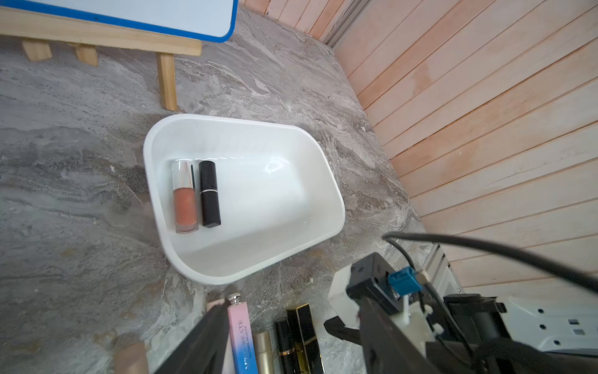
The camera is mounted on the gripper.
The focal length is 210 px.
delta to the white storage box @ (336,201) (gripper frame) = right 0.065 m, then down 0.067 m, then forward 0.213 m
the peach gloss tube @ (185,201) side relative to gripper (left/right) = left
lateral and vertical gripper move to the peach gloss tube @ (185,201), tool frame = left 0.115 m, then down 0.021 m
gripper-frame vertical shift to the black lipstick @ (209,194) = down 0.023 m
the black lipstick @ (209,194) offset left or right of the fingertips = left 0.097 m
